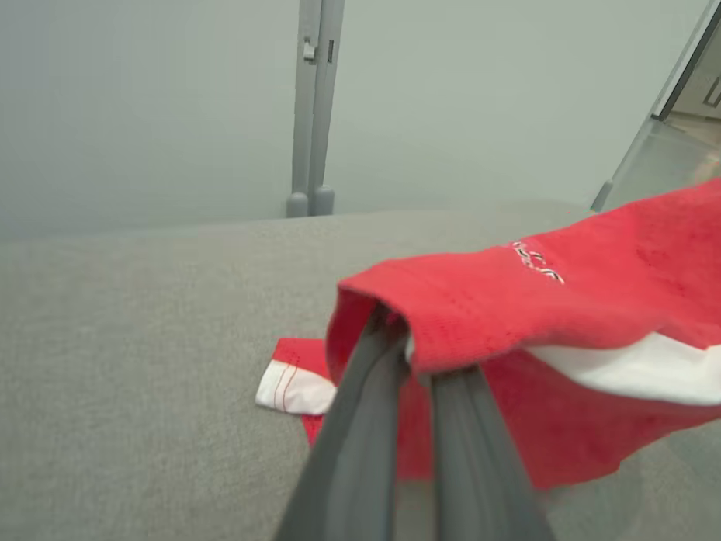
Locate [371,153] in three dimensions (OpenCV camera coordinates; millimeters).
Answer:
(20, -221, 707)

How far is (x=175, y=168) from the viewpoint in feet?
1.926

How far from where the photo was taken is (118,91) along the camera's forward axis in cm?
49.7

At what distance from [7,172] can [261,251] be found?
1.383 ft

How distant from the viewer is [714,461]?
249 mm

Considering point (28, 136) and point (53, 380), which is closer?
point (53, 380)

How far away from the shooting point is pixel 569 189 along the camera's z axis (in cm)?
102.1

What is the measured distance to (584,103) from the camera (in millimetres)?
831

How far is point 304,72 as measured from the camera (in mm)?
568

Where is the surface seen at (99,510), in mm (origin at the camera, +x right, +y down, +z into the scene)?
(-117, 108, 178)

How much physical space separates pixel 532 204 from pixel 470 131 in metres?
0.275

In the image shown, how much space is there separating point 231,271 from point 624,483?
31.6 cm

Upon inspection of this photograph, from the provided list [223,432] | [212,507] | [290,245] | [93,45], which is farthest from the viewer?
[93,45]

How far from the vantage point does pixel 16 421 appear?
20.2 centimetres

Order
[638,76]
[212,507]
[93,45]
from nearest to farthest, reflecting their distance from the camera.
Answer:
[212,507]
[93,45]
[638,76]

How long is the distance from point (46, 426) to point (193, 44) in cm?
47.7

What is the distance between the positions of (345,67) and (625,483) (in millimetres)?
617

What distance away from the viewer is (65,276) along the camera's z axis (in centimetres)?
28.7

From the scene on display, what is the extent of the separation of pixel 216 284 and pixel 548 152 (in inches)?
34.48

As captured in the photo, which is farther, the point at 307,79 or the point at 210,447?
the point at 307,79

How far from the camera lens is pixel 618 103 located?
2.871ft

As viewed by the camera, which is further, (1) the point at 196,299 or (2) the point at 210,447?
(1) the point at 196,299

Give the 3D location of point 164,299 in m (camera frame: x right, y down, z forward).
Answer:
(-0.139, 0.020, 0.282)
